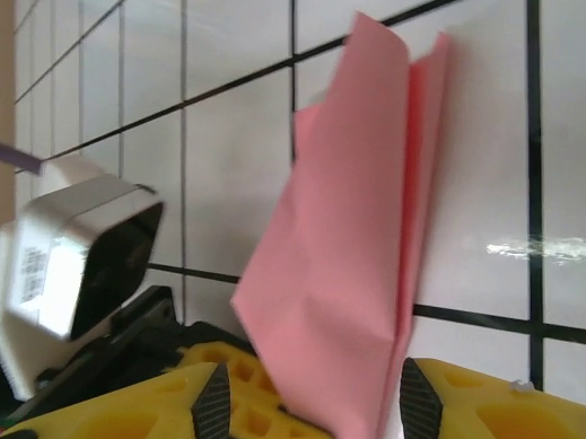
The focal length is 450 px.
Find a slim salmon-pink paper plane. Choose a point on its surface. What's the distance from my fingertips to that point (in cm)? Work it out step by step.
Where the fingertips would meet: pixel (315, 383), depth ≈ 9.3 cm
Slim salmon-pink paper plane: pixel (324, 296), depth ≈ 14.0 cm
Ahead = object depth − fingertip depth = 14.0 − 9.3 = 4.7 cm
Right of the fingertips ≈ 0.4 cm
Down from the fingertips ≈ -1.0 cm
Total distance = √(ahead² + right² + down²) = √(4.7² + 0.4² + (-1.0)²) = 4.8 cm
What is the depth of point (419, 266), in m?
0.148
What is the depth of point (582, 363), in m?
0.113
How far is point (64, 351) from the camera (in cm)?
16.6
